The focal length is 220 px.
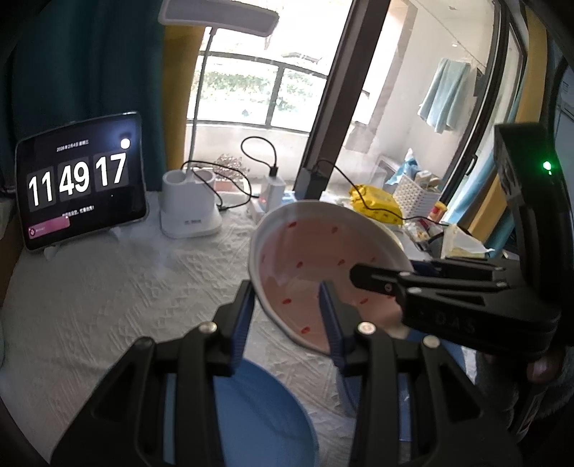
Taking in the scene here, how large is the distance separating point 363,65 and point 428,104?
1.566 m

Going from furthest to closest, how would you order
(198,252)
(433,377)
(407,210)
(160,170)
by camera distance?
1. (407,210)
2. (160,170)
3. (198,252)
4. (433,377)

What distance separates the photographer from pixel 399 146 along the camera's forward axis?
2.203m

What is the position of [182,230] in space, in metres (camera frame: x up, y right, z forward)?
(0.002, -0.159, 0.315)

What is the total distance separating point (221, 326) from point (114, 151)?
330 mm

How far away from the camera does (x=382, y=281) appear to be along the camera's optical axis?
0.128 m

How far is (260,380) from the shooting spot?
0.547ft

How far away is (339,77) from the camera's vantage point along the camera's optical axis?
42.4 cm

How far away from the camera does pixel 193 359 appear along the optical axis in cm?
6.0

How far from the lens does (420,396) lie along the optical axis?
49 mm

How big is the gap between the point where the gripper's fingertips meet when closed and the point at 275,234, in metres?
0.040

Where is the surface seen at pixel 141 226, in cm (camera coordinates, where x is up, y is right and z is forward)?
(0.9, -23.3, 30.3)

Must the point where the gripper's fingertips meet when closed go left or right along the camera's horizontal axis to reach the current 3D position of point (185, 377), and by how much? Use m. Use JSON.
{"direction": "left", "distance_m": 0.031}

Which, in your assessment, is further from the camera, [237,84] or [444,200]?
[237,84]

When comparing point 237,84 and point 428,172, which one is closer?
point 428,172

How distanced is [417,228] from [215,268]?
47.0 cm

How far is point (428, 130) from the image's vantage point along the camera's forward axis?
1.782 metres

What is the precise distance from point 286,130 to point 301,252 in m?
1.996

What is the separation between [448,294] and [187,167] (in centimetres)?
36.4

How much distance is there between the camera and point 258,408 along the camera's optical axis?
0.157 m

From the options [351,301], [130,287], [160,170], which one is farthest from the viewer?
[160,170]

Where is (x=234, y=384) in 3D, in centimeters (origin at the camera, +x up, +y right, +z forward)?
(-14.2, -4.7, 16.6)

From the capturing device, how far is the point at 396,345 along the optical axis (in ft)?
0.230

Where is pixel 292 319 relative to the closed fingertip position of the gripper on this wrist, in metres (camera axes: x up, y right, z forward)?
(-0.025, 0.006, 0.014)

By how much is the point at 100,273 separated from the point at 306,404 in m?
0.303

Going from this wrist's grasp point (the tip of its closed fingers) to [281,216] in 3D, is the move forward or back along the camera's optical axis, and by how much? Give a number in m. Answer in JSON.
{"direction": "forward", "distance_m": 0.024}

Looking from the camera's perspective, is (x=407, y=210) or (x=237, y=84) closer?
(x=407, y=210)
